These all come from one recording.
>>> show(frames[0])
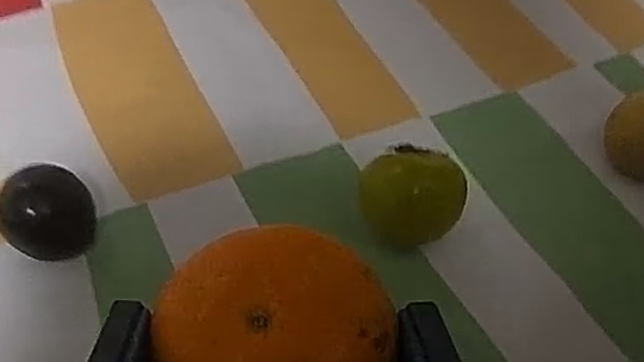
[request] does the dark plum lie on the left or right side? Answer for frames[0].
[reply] left
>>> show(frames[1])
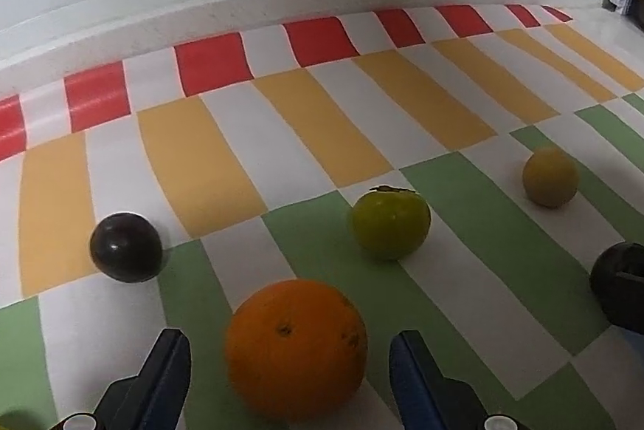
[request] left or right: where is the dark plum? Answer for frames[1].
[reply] left
